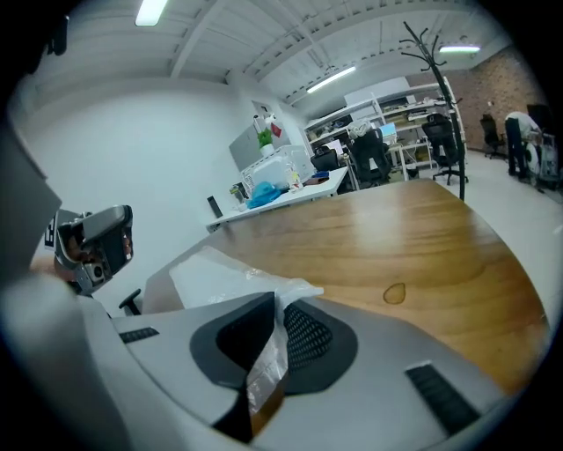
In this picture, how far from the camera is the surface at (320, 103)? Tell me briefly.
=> About 105.7 in.
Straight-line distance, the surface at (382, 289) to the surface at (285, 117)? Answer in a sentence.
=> My estimate is 136.0 in.
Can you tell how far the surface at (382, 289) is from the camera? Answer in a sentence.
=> I'd estimate 4.0 in.
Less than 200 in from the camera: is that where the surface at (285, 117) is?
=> Yes
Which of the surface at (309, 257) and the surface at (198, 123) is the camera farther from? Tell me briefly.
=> the surface at (198, 123)
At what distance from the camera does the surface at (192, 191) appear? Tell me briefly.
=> About 43.1 in from the camera.
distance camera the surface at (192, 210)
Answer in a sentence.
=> I'd say 42.8 in.
